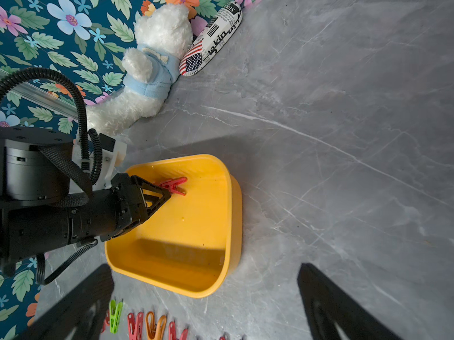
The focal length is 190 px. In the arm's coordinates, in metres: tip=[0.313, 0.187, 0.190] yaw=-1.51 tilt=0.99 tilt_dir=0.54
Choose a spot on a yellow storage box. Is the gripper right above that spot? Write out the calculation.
Yellow storage box: pixel (180, 253)
Spot straight below the gripper: (286, 258)
Gap right in the picture ≈ -0.162 m
Gap up in the picture ≈ 0.002 m
Picture right, in the arm's axes = (cos(yaw), sin(yaw)) = (cos(-1.51), sin(-1.51)) = (0.061, -0.998)
Picture up, in the arm's axes = (-sin(yaw), cos(yaw)) = (0.998, 0.061)
Move = gap right × picture right + gap up × picture up = -0.162 × (0.061, -0.998) + 0.002 × (0.998, 0.061) = (-0.008, 0.162) m
New position = tip + move = (0.313, 0.187) + (-0.008, 0.162) = (0.305, 0.349) m
Distance to move = √((-0.008)² + 0.162²) = 0.162 m
Lined up (within 0.02 m)? 0.162 ≥ 0.02, so no
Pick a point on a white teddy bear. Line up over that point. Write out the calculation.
White teddy bear: pixel (163, 31)
Spot straight below the gripper: (286, 258)
Gap right in the picture ≈ -0.144 m
Gap up in the picture ≈ 0.367 m
Picture right, in the arm's axes = (cos(yaw), sin(yaw)) = (cos(-1.51), sin(-1.51)) = (0.061, -0.998)
Picture up, in the arm's axes = (-sin(yaw), cos(yaw)) = (0.998, 0.061)
Move = gap right × picture right + gap up × picture up = -0.144 × (0.061, -0.998) + 0.367 × (0.998, 0.061) = (0.357, 0.166) m
New position = tip + move = (0.313, 0.187) + (0.357, 0.166) = (0.670, 0.353) m
Distance to move = √(0.357² + 0.166²) = 0.394 m
Lined up to begin with (within 0.02 m)? 0.394 ≥ 0.02, so no
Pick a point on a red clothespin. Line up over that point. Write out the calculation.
Red clothespin: pixel (170, 184)
Spot straight below the gripper: (286, 258)
Gap right in the picture ≈ -0.179 m
Gap up in the picture ≈ 0.110 m
Picture right, in the arm's axes = (cos(yaw), sin(yaw)) = (cos(-1.51), sin(-1.51)) = (0.061, -0.998)
Picture up, in the arm's axes = (-sin(yaw), cos(yaw)) = (0.998, 0.061)
Move = gap right × picture right + gap up × picture up = -0.179 × (0.061, -0.998) + 0.110 × (0.998, 0.061) = (0.099, 0.185) m
New position = tip + move = (0.313, 0.187) + (0.099, 0.185) = (0.412, 0.372) m
Distance to move = √(0.099² + 0.185²) = 0.210 m
Lined up to begin with (within 0.02 m)? 0.210 ≥ 0.02, so no
